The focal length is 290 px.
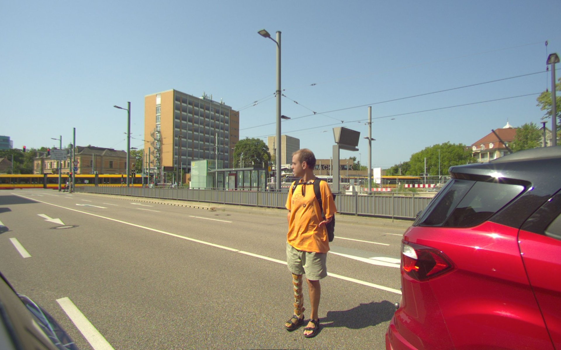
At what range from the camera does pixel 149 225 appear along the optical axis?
32.0 feet

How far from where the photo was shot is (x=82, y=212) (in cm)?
1456

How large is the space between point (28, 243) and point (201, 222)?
16.4 feet

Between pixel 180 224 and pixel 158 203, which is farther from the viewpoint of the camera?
pixel 158 203

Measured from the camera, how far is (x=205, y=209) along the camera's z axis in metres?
17.4

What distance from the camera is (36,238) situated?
25.7 ft

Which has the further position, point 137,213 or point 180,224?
point 137,213

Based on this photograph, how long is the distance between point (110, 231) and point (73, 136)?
41.6 metres

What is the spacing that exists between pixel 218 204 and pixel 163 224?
7.67 meters

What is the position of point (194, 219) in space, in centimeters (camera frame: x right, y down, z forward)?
(-339, 183, 1209)

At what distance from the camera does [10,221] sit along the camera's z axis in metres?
11.4

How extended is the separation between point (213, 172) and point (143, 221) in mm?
22594

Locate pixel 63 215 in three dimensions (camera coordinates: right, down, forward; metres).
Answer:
(-9.62, 1.82, 13.21)

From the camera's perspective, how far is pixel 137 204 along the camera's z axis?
70.6 ft

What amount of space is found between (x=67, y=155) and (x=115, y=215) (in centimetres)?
3854

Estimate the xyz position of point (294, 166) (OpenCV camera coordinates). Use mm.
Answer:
(174, -66, 2758)

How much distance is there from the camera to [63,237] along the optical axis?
782 centimetres

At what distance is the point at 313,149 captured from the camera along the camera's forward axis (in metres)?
2.65

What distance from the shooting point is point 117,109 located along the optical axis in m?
27.8

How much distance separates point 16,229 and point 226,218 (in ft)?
22.9

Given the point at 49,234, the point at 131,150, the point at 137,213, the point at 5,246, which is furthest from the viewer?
the point at 131,150

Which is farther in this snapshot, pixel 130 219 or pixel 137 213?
pixel 137 213

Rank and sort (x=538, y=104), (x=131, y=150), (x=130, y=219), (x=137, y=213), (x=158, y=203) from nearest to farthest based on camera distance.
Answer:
(x=130, y=219) → (x=137, y=213) → (x=158, y=203) → (x=131, y=150) → (x=538, y=104)
